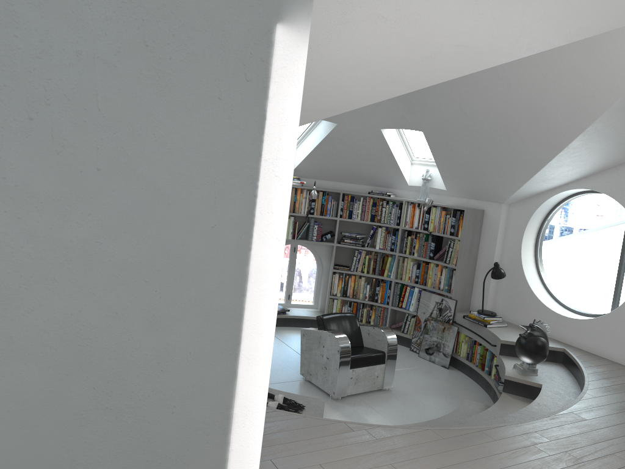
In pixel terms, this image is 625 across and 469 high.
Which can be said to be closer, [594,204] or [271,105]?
[271,105]

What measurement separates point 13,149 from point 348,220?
619cm

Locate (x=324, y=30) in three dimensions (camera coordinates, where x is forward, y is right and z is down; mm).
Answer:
(2940, 65, -1021)

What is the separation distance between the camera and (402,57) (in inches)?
129

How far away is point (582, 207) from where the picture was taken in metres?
33.9

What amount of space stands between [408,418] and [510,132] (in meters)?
3.01

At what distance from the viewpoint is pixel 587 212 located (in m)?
33.8

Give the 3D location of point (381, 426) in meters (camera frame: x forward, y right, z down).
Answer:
(3.57, 0.45, 1.37)

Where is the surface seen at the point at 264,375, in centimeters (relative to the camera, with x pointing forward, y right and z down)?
(244, -22, 71)

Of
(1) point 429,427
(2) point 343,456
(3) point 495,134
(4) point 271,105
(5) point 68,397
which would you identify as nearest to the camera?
(5) point 68,397

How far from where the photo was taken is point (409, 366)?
6.84 meters

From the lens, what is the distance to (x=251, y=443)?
2.45 m

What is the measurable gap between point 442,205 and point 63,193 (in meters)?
5.95

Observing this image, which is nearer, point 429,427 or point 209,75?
point 209,75

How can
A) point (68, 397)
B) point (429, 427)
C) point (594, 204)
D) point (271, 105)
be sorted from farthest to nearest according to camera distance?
point (594, 204), point (429, 427), point (271, 105), point (68, 397)

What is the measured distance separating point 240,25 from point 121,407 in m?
1.58

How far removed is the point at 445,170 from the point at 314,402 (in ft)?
12.7

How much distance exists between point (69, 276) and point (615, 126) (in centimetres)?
454

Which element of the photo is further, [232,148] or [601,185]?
[601,185]

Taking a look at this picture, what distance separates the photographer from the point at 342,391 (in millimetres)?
5556

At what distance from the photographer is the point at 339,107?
152 inches

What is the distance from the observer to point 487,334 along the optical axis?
640 cm

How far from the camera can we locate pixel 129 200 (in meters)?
2.03
